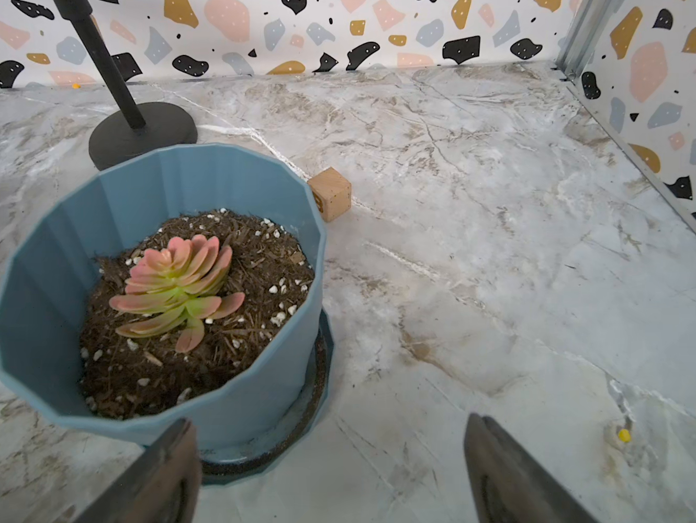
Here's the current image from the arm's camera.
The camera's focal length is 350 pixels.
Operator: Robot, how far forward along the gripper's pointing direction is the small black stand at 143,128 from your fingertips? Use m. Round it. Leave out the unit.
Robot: 0.32
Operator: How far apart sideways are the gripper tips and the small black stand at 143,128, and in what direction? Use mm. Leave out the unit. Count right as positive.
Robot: -212
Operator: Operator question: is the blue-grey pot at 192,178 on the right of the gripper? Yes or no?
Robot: No
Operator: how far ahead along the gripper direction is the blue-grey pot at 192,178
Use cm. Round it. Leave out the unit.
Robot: 14
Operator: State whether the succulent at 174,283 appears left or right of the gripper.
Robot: left
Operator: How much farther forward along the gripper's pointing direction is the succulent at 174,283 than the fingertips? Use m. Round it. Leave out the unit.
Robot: 0.08
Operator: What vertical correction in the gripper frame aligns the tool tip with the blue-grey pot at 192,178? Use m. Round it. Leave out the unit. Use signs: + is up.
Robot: 0.02
